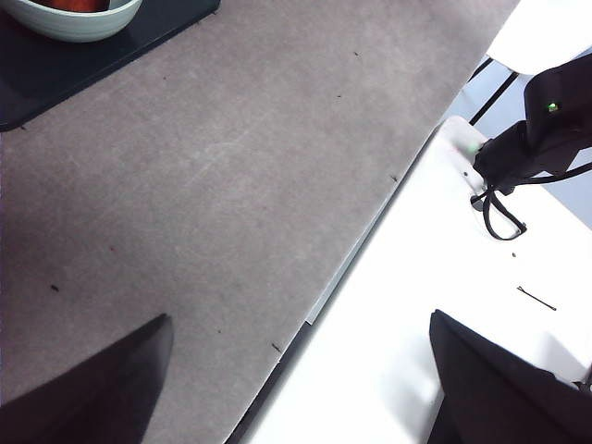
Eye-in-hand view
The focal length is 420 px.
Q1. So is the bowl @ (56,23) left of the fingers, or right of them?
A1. left

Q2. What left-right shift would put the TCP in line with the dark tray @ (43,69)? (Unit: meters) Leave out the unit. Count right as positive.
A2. -0.199

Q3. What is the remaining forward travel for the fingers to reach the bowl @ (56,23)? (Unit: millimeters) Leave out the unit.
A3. 224

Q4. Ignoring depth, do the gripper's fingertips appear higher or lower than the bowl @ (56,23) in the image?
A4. lower

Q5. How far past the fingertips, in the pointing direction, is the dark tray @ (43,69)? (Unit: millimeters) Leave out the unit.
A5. 238

